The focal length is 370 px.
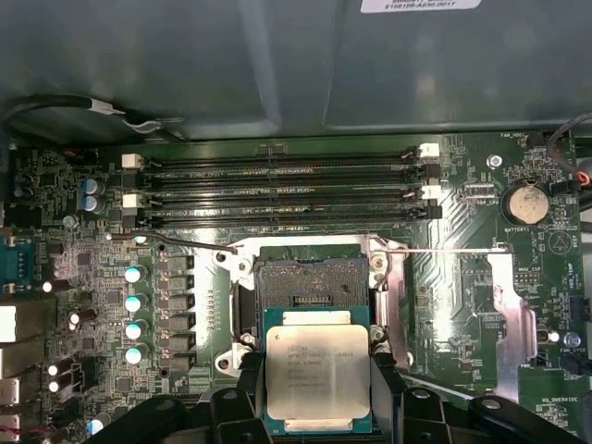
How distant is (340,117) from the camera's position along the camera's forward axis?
17.5cm

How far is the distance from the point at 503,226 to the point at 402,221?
0.177 feet

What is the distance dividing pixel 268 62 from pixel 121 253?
0.432 ft

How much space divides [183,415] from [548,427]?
0.097 meters

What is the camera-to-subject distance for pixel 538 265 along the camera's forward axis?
19.1 cm

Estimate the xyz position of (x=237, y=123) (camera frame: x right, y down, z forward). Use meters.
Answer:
(-0.029, -0.052, 0.186)

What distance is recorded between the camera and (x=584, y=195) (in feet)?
0.659

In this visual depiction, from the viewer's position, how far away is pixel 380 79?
0.135m

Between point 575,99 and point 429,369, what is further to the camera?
point 429,369

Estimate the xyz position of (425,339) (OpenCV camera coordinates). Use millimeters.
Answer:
(69, 59, 190)

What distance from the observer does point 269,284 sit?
0.618 ft

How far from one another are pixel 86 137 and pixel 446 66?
0.554ft

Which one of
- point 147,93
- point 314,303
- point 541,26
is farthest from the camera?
point 314,303

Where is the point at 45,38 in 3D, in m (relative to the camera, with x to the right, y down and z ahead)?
(-0.071, -0.054, 0.104)

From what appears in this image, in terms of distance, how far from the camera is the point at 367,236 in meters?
0.191

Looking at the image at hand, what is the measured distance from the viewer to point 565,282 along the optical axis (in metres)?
0.190

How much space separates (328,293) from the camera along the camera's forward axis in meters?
0.187

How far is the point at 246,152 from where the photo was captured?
0.642 feet

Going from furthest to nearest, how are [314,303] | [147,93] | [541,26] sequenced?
1. [314,303]
2. [147,93]
3. [541,26]

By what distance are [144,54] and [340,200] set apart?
113mm

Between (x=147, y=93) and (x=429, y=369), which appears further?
(x=429, y=369)

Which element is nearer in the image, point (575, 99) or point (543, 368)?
point (575, 99)

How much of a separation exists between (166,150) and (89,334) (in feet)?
0.350
